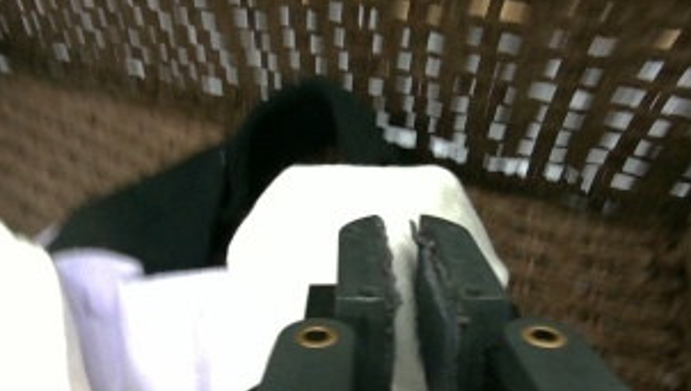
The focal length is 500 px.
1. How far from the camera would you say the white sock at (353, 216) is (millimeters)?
116 millimeters
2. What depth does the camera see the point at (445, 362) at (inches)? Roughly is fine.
3 inches
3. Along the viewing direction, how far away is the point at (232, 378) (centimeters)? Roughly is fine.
12 centimeters
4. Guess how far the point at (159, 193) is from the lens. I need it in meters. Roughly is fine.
0.21 meters
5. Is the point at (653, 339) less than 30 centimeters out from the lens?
yes
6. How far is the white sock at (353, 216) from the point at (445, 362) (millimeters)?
46 millimeters
